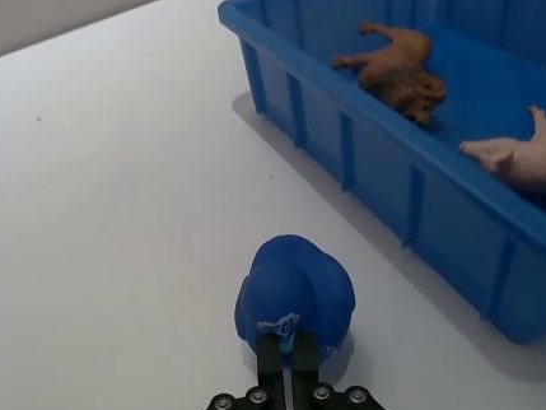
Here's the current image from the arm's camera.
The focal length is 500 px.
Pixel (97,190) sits 273 millimetres from the camera.
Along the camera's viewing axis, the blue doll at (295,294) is 169 millimetres out.
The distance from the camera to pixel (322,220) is 249 millimetres.
